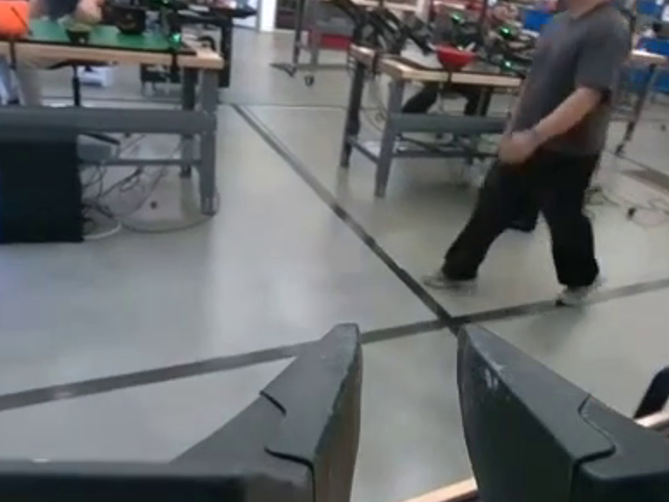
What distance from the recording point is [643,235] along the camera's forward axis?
379.5 centimetres

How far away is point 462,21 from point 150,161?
7.253 ft

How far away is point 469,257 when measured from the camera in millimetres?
2724

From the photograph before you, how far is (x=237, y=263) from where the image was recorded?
109.32 inches

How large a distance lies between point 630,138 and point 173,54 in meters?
5.17

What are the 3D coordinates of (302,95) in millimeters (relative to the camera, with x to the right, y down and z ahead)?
(-330, -1642, 5949)

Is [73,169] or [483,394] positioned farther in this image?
[73,169]

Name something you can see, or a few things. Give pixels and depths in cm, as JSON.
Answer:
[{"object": "person", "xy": [550, 114], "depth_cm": 210.7}]

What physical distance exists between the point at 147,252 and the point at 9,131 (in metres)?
0.77

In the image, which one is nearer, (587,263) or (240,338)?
(240,338)

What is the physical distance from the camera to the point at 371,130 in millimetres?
4468

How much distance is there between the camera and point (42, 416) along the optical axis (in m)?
1.75

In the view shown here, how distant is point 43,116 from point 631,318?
298.2cm

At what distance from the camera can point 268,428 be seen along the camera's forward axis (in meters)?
0.07

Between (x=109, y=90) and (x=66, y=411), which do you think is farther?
(x=109, y=90)

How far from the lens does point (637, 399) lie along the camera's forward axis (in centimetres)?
219.0

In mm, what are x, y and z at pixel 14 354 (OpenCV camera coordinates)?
(-1112, 361, 1989)

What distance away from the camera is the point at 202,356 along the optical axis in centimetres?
211.4
